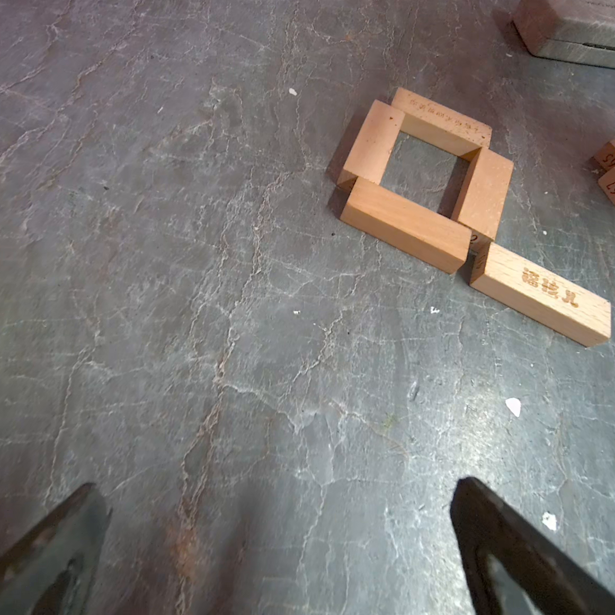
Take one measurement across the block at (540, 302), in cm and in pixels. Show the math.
True size ≈ 2.9 cm
Opposite edges: (532, 318), (555, 273)
Apparent size = √((555 - 532)² + (318 - 273)²) = 51 px
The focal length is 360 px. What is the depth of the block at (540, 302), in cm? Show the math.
Distance from the camera = focal length × true size / apparent size = 360 × 2.9 / 51 = 20.5 cm
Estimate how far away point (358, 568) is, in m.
0.15
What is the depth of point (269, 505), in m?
0.15
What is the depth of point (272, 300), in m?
0.19
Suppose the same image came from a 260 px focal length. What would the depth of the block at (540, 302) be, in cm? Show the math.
Distance from the camera = focal length × true size / apparent size = 260 × 2.9 / 51 = 14.8 cm
